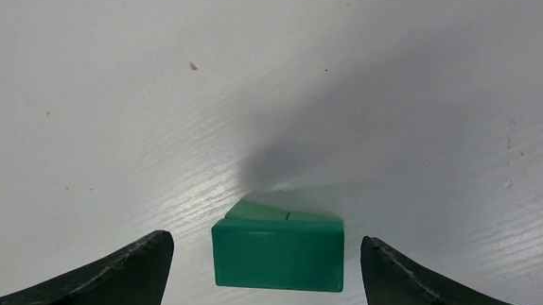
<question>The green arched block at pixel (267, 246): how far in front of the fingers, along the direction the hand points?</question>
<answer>0.7 centimetres</answer>
